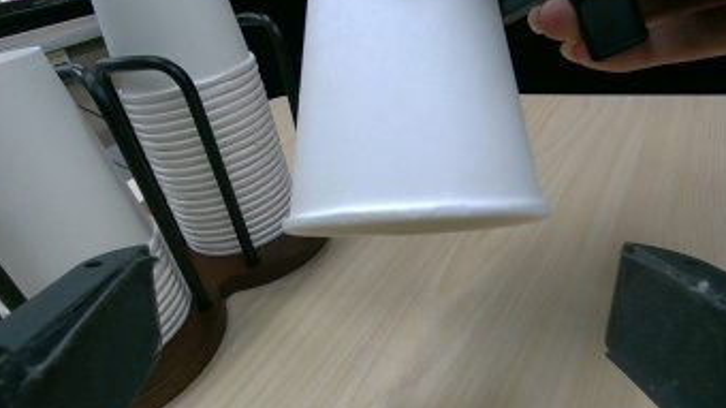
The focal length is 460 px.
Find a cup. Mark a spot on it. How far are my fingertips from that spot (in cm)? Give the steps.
Where the fingertips would meet: pixel (388, 251), depth ≈ 11.2 cm
Cup: pixel (411, 97), depth ≈ 11.2 cm
Ahead = object depth - fingertip depth = 11.2 - 11.2 = 0.0 cm
Right of the fingertips ≈ 0.6 cm
Down from the fingertips ≈ -3.7 cm
Total distance = √(ahead² + right² + down²) = √(0.0² + 0.6² + (-3.7)²) = 3.7 cm
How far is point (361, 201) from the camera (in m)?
0.111
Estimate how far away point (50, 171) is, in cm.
17.2
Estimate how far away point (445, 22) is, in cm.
11.6
